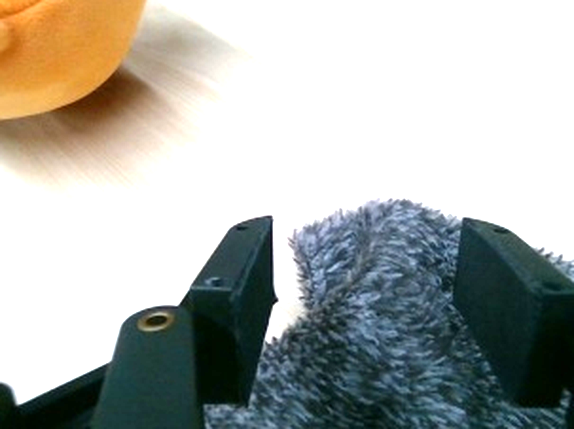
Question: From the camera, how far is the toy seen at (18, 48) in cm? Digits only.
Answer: 18.1

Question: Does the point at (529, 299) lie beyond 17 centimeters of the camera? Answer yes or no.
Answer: No

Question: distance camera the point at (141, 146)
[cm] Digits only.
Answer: 21.9

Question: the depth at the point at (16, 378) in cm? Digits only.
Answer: 15.9

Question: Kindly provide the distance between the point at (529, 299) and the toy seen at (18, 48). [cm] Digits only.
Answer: 20.8

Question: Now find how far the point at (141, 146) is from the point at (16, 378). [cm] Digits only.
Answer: 11.5

